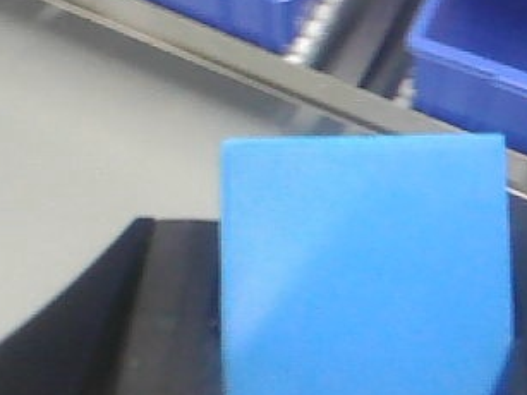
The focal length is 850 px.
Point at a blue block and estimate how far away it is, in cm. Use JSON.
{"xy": [366, 309], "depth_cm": 10.5}
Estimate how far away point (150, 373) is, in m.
0.09
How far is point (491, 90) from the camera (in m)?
0.97
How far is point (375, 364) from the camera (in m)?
0.11
